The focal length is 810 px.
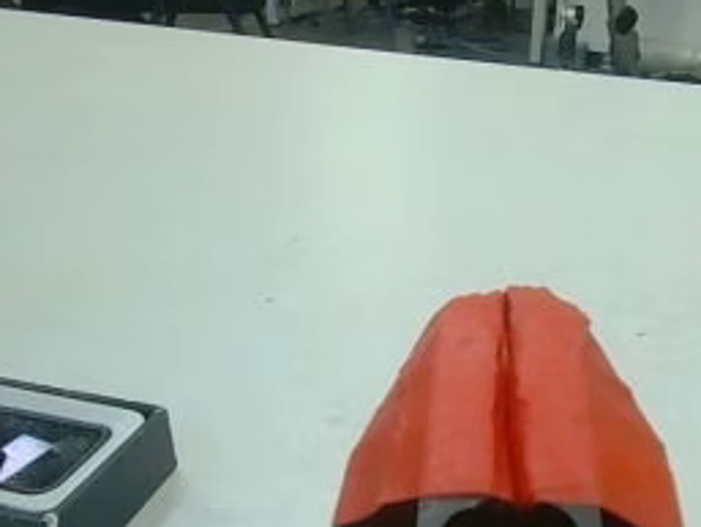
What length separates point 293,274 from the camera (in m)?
0.349

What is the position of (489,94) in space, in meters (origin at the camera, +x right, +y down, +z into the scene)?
(0.100, -0.120, 0.594)

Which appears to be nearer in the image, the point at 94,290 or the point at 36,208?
the point at 94,290

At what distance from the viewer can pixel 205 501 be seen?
22.6 cm

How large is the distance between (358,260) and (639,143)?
23.4 cm

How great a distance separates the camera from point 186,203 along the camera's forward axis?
41.9 centimetres

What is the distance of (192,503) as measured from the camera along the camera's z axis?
0.225 meters

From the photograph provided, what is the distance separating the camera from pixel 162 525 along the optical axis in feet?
0.714

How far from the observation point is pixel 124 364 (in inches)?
11.48

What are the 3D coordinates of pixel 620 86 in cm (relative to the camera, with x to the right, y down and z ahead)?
(20.5, -13.6, 62.1)

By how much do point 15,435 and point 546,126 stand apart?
15.44 inches

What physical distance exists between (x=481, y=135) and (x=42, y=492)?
1.223ft

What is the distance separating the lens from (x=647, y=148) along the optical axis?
0.490 metres

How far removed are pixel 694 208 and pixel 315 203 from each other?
0.632 ft

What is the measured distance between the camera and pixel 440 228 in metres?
0.389

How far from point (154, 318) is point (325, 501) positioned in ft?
0.409

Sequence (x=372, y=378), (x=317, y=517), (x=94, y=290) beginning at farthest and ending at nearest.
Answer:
(x=94, y=290) → (x=372, y=378) → (x=317, y=517)

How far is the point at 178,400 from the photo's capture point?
27.0 cm

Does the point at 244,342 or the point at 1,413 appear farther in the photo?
the point at 244,342

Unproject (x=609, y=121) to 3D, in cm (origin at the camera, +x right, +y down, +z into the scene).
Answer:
(17.1, -9.5, 53.9)

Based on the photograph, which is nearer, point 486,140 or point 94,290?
point 94,290

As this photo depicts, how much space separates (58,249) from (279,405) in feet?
0.511

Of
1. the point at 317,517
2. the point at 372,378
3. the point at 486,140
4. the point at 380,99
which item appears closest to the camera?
the point at 317,517
